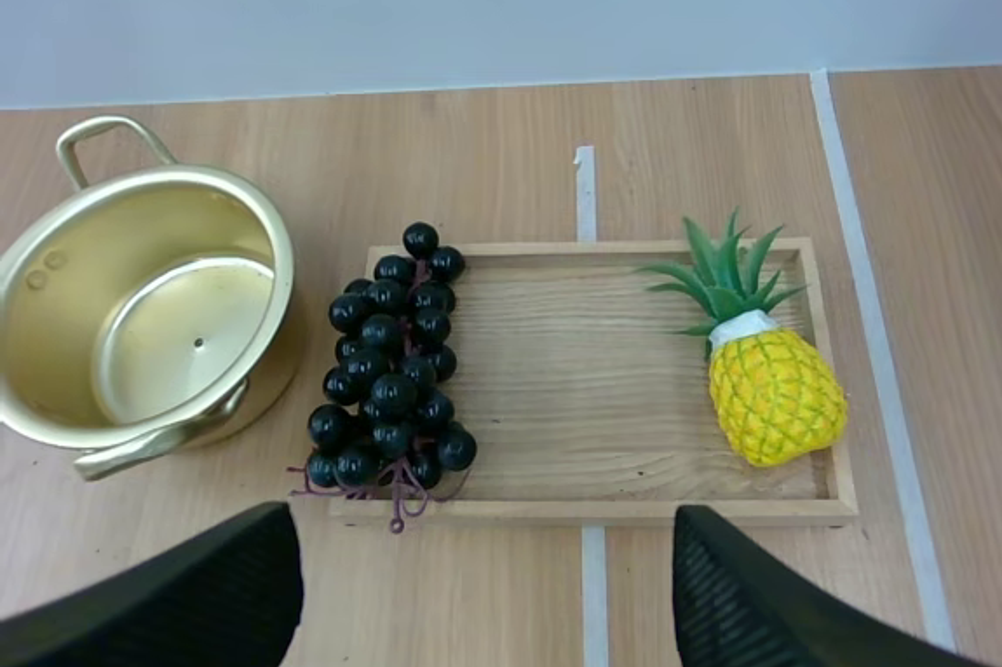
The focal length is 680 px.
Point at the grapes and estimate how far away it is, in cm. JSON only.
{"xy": [387, 389], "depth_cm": 31.1}
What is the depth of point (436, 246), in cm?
38.8
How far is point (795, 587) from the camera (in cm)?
8.2
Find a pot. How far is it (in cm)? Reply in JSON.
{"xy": [105, 249], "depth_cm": 39.1}
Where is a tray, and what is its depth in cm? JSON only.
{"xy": [610, 380], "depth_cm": 37.7}
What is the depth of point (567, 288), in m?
0.402
